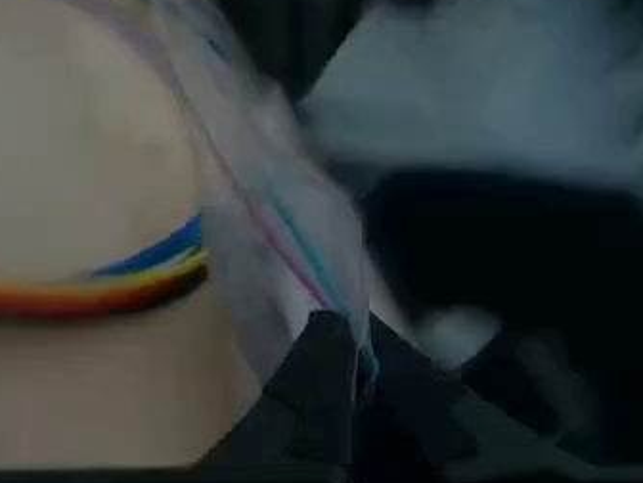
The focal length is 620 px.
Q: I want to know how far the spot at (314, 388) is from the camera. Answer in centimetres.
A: It's roughly 7.6 cm from the lens.
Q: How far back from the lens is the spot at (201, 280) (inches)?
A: Looks like 10.4 in.
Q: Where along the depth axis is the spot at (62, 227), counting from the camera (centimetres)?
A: Roughly 24.2 cm.
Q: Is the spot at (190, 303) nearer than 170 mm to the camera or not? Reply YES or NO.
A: NO
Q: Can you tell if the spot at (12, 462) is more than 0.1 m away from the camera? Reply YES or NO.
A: YES
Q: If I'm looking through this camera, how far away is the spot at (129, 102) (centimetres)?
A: Somewhere near 31.9 cm.
